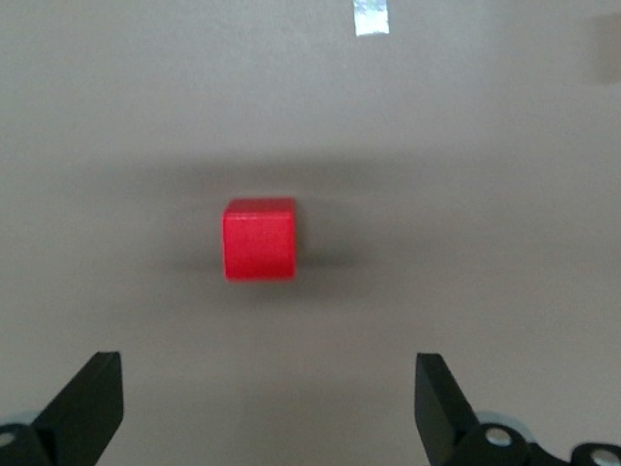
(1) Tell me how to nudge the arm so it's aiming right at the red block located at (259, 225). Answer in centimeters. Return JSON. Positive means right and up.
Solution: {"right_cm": -1.9, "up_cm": 1.3}
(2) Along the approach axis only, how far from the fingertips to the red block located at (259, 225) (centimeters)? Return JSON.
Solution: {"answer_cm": 17.7}
